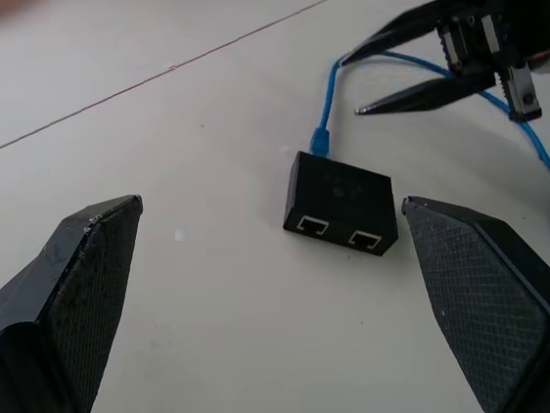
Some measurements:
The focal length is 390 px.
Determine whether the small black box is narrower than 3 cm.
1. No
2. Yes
1. No
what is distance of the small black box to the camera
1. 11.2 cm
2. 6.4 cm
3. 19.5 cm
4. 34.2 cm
3. 19.5 cm
